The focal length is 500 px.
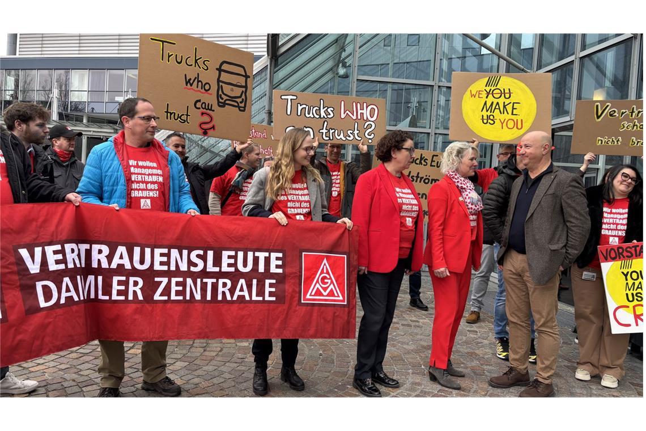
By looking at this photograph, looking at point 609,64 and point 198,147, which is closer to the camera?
point 609,64

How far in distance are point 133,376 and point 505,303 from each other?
374cm

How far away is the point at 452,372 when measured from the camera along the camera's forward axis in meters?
4.59

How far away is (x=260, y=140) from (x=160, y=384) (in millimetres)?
5202

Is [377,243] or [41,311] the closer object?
[41,311]

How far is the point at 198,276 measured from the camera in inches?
148

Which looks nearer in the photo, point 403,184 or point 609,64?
point 403,184

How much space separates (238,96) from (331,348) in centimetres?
300

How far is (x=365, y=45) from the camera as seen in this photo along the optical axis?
11102mm

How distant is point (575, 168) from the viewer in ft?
28.2

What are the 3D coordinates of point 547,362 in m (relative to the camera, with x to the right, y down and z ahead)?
(1.89, 1.24, 4.20)

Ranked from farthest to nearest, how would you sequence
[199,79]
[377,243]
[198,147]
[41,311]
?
[198,147]
[199,79]
[377,243]
[41,311]

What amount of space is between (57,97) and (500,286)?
31.6 meters

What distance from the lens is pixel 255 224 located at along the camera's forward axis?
3871mm

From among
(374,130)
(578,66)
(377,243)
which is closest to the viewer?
(377,243)

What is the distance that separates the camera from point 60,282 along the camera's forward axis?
3355mm

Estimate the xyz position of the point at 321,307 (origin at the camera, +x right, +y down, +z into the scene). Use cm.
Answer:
(-2, 74, 400)

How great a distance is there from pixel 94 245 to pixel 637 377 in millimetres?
5030

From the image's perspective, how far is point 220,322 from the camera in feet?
12.4

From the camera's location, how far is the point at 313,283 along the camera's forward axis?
3.98 meters

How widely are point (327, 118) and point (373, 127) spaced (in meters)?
0.68

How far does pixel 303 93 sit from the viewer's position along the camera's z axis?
6.75 meters

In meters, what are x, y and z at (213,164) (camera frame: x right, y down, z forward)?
(-1.19, -0.56, 5.43)
